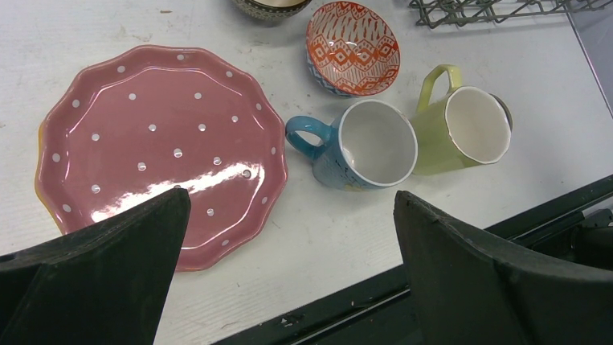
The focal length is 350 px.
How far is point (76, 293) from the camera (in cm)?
7.6
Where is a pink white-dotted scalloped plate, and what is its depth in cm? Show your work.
Position in the image: (163, 121)
Endpoints: (48, 114), (282, 188)
Apparent span = √((282 − 48)² + (188 − 114)²) = 245 px
Real span ≈ 19.5 cm
Depth = focal length × real span ÷ apparent span = 350 × 19.5 ÷ 245 = 27.9 cm
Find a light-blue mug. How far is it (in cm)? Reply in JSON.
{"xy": [365, 156], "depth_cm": 38.7}
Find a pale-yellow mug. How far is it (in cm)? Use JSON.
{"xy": [461, 125], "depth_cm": 37.9}
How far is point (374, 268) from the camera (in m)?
0.40
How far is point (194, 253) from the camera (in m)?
0.28
